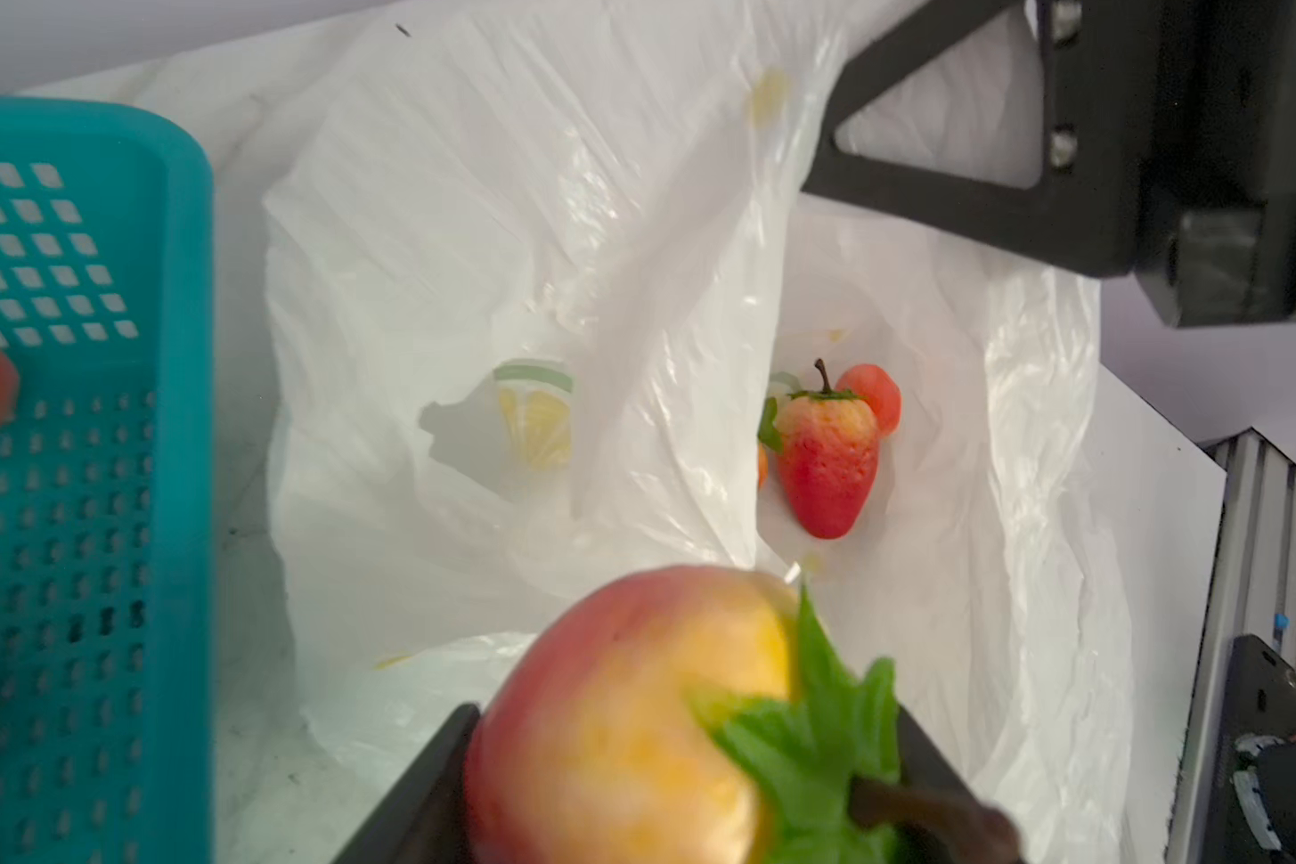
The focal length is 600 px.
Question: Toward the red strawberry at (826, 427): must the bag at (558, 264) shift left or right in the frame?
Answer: right

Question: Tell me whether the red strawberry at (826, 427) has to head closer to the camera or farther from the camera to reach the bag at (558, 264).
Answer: closer

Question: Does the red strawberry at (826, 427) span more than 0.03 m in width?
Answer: yes

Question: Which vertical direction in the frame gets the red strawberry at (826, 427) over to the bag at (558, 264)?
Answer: up

